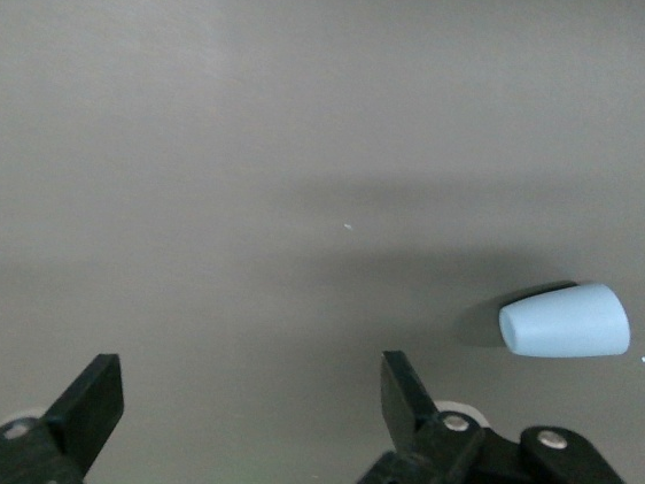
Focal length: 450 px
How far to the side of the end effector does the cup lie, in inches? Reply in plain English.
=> 13 inches right to line up with the cup.
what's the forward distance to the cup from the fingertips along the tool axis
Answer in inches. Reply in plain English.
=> Around 12 inches to go.
